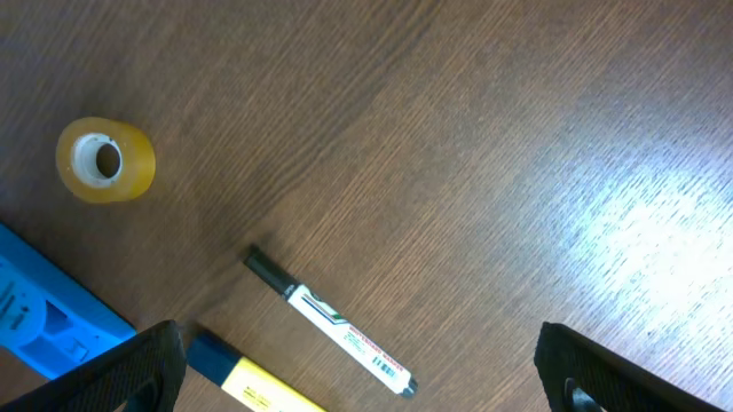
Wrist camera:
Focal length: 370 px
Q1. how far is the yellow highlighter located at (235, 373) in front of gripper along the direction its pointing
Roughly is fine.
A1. 10 cm.

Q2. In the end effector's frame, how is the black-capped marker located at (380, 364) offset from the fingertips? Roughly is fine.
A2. Right: 1 cm / down: 12 cm / forward: 10 cm.

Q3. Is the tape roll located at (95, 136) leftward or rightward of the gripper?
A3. Left.

